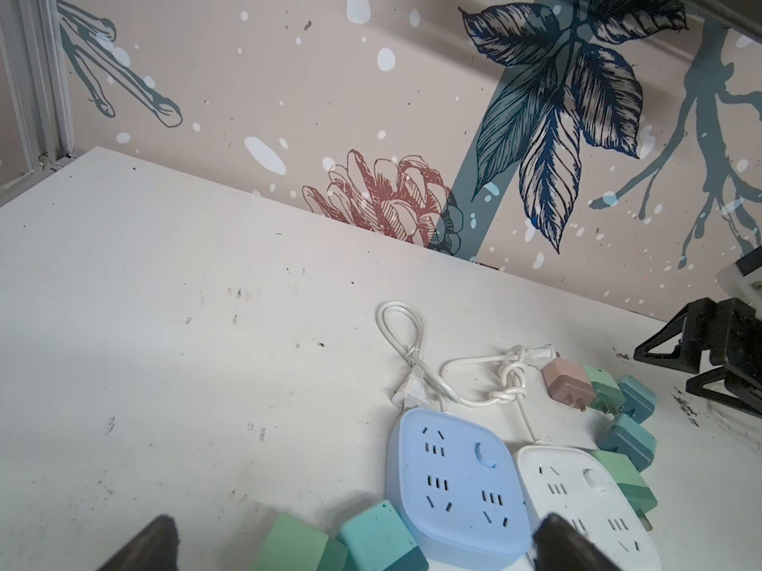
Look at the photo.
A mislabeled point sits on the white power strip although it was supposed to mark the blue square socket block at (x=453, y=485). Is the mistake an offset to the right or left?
right
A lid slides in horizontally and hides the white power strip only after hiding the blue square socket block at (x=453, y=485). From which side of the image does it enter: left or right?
left
